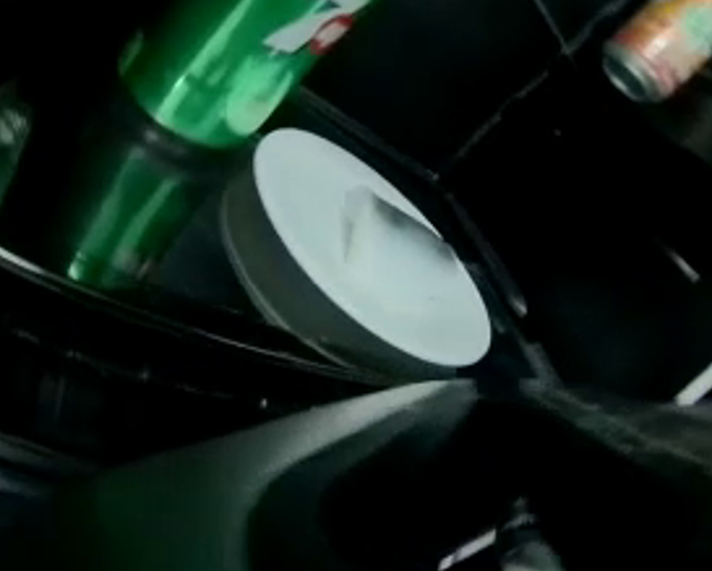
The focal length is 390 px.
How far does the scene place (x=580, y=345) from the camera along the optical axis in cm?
24.6

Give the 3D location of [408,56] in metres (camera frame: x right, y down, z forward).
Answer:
(0.035, -0.192, 0.295)

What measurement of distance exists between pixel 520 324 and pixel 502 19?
0.266 metres

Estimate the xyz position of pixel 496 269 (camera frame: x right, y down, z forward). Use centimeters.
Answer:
(11.3, -1.0, 30.9)

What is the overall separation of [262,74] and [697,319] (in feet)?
0.896

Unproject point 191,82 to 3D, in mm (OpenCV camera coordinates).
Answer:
(-59, -65, 125)

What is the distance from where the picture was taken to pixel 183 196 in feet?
0.519

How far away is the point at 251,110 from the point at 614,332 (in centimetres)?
25.0

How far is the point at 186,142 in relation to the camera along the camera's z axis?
14.2 cm

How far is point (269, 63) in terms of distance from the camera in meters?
0.126

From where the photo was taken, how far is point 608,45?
0.204 m

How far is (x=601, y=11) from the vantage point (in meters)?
0.275

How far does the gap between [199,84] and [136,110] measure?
2.5cm

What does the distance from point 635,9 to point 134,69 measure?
423 mm

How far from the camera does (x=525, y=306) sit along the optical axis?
0.934ft

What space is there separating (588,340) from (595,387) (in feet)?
0.108

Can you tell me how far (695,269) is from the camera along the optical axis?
0.193 m

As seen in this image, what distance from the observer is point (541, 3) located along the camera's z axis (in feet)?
0.875
